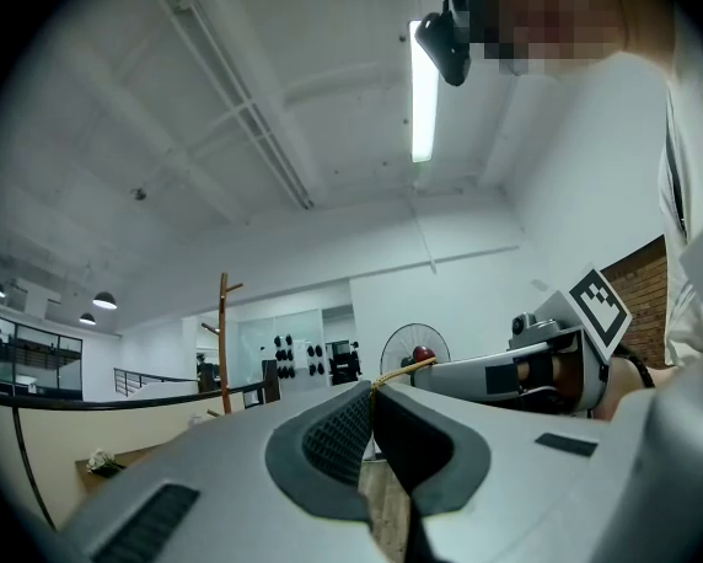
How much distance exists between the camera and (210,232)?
3.203m

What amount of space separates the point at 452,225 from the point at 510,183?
117.8 centimetres

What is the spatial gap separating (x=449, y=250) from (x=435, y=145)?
1325 mm

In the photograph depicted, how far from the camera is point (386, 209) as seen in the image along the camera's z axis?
2.501 meters

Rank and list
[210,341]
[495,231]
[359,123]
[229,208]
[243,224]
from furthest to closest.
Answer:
[210,341], [243,224], [229,208], [495,231], [359,123]

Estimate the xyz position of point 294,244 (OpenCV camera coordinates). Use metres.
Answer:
(-0.835, -0.550, 2.658)

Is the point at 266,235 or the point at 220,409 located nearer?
the point at 220,409

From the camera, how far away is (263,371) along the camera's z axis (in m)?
2.151

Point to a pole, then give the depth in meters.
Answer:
(223, 348), 0.753 meters

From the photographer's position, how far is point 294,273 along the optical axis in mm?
2502

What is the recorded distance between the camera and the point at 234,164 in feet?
6.716

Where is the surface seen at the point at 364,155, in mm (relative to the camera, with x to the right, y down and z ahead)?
(141, -1624, 2147)

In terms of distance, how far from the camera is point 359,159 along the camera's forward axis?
7.182 ft

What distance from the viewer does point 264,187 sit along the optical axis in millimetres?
2511

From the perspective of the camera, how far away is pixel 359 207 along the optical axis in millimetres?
2613

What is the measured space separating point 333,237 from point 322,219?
39.1 cm

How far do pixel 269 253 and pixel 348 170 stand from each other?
5.411ft

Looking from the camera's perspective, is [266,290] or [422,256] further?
[266,290]
